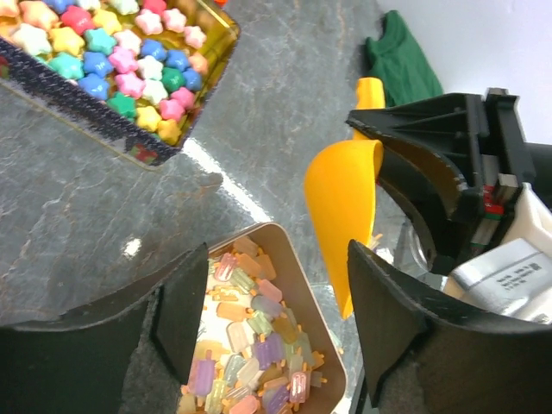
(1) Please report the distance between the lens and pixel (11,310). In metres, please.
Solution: roughly 0.223 m
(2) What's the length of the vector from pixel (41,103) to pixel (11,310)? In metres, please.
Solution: roughly 0.150 m
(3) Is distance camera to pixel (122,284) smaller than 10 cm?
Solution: no
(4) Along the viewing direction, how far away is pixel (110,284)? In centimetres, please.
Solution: roughly 26.4 cm
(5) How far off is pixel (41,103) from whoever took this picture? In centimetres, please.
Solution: roughly 25.2 cm
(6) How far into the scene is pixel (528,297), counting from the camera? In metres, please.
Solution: roughly 0.122 m
